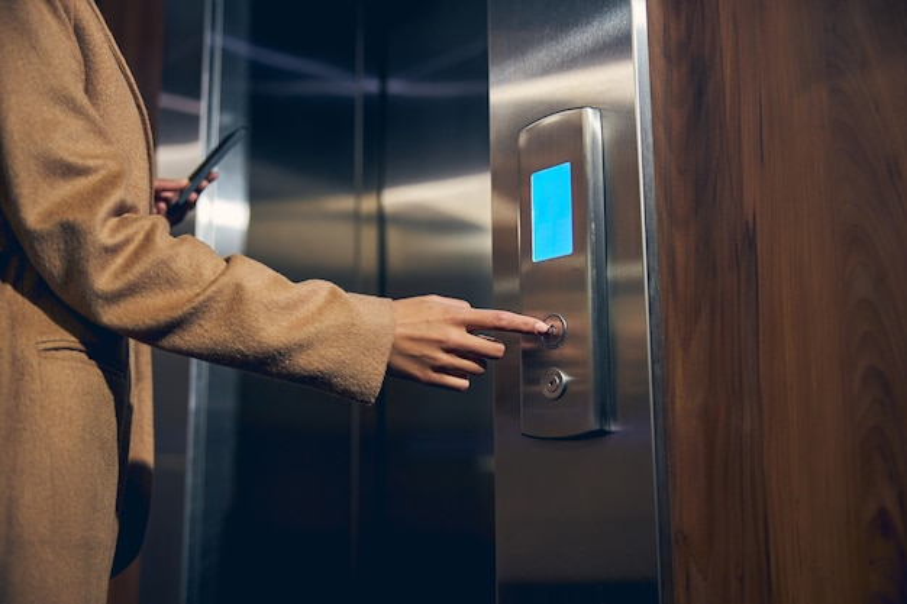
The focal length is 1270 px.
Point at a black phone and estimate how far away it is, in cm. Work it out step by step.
Pixel: (207, 167)
Endpoints: (167, 213), (242, 126)
Size in the image = √((242 − 167)² + (213 − 126)²) = 115 px
Physical size ≈ 14.7 cm
Depth = focal length × physical size ÷ size in the image = 1270 × 14.7 ÷ 115 = 162.3 cm
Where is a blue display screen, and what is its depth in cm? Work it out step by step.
Pixel: (551, 213)
Endpoints: (551, 258), (552, 165)
Size in the image = √((552 − 551)² + (258 − 165)²) = 93 px
Physical size ≈ 9.1 cm
Depth = focal length × physical size ÷ size in the image = 1270 × 9.1 ÷ 93 = 124.3 cm
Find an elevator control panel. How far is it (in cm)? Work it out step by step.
Pixel: (565, 275)
Endpoints: (562, 113), (565, 435)
Size in the image = √((565 − 562)² + (435 − 113)²) = 322 px
Physical size ≈ 31.0 cm
Depth = focal length × physical size ÷ size in the image = 1270 × 31.0 ÷ 322 = 122.3 cm
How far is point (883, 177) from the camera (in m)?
1.053
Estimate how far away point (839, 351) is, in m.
1.056
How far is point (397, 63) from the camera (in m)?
1.891
